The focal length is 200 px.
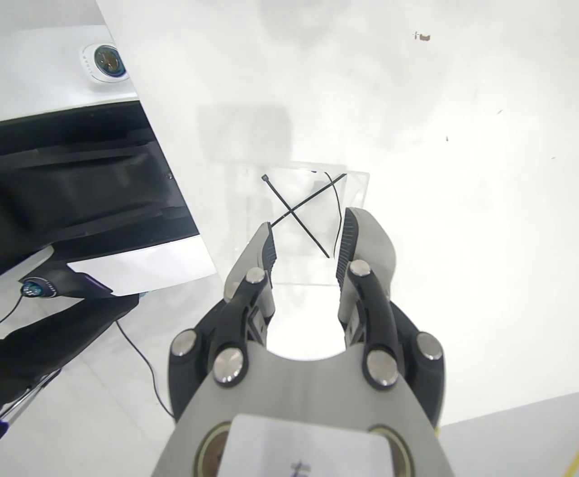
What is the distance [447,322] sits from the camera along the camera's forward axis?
0.247 meters

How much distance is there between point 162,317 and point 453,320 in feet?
3.979

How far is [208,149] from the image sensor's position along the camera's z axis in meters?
0.160

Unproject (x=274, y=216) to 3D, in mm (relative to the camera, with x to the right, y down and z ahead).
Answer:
(-29, -6, 184)

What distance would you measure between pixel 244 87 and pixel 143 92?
0.233 ft

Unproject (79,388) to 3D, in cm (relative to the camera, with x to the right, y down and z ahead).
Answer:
(-123.3, 89.6, 108.1)

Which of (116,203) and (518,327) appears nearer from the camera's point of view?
(518,327)

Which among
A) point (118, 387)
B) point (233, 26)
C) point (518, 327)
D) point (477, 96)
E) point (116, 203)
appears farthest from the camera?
point (118, 387)

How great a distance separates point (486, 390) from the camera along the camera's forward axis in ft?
0.981

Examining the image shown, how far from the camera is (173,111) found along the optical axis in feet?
0.491

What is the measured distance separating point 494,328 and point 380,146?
0.916 ft

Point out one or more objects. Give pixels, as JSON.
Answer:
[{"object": "small clear tray", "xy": [360, 182]}]

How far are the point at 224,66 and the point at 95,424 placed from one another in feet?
6.704

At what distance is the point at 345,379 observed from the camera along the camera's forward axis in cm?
5.6

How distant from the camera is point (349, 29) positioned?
14.3 centimetres

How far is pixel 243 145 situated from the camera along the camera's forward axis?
0.529 ft

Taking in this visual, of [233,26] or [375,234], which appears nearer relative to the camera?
[375,234]

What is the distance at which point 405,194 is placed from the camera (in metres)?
0.188
